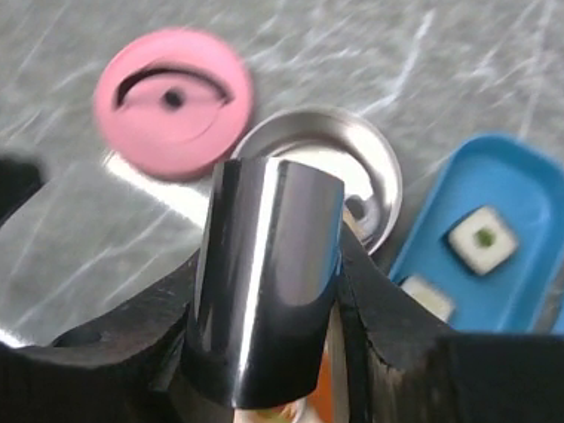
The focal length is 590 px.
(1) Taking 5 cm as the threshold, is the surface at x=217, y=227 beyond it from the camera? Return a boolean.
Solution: true
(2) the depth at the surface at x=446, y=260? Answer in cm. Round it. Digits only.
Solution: 44
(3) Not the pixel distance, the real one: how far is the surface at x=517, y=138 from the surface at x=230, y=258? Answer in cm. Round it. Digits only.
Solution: 43
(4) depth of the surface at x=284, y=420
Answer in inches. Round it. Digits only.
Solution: 16
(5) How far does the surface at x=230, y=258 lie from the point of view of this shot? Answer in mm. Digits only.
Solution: 99
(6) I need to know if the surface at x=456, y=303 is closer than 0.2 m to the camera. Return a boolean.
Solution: false
